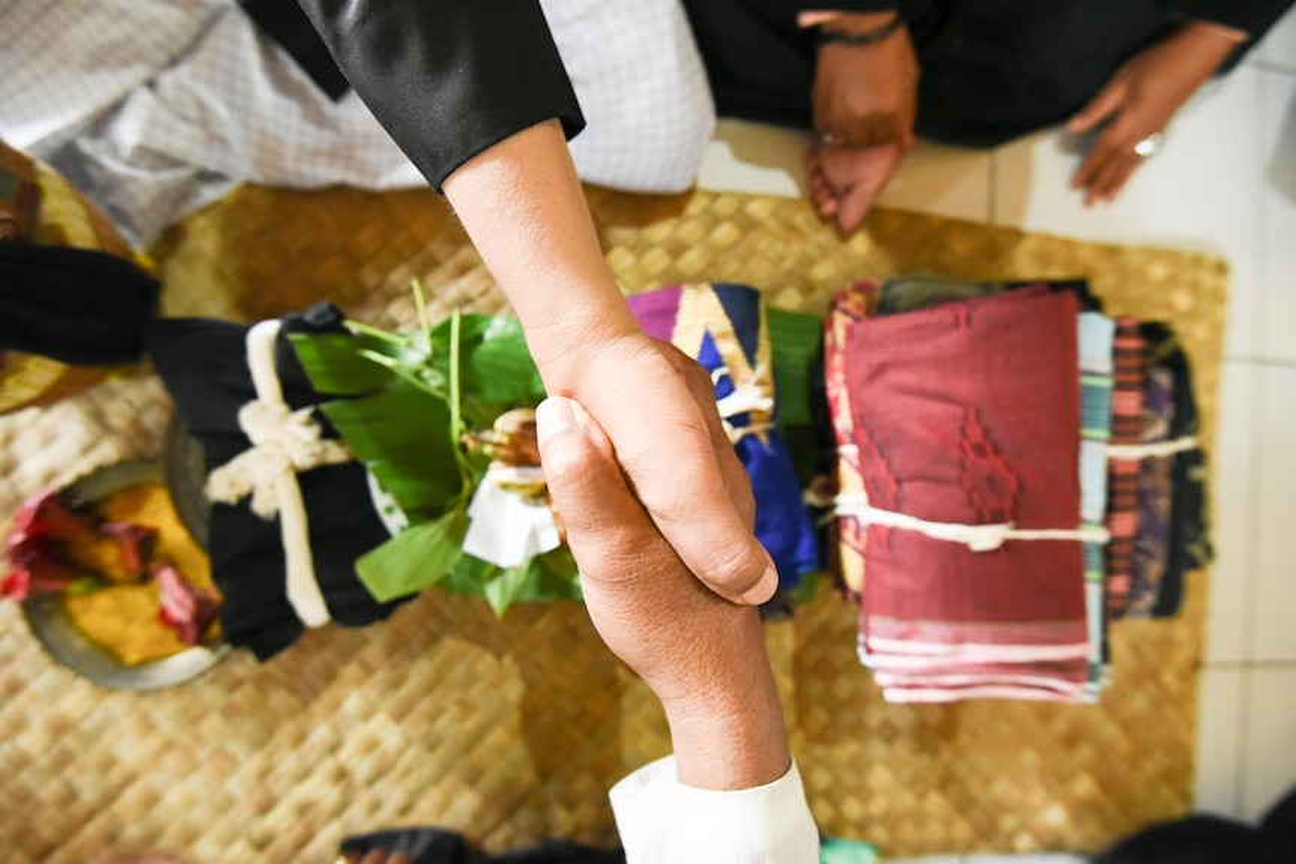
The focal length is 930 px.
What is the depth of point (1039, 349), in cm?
74.1
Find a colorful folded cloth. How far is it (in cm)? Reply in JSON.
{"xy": [979, 481], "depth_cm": 74.9}
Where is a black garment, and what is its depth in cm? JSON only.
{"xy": [239, 529], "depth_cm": 79.6}
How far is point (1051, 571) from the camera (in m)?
0.76
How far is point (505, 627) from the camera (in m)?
0.94
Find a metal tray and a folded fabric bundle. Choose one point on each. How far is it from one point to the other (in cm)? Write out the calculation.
Metal tray: pixel (86, 651), depth ≈ 87.0 cm
Folded fabric bundle: pixel (956, 430), depth ≈ 74.8 cm
Difference across the image ≈ 80.1 cm
Depth difference = 87.0 - 74.8 = 12.2 cm
Total distance = sqrt(difference across the image^2 + depth difference^2) = sqrt(80.1^2 + 12.2^2) = 81.0 cm
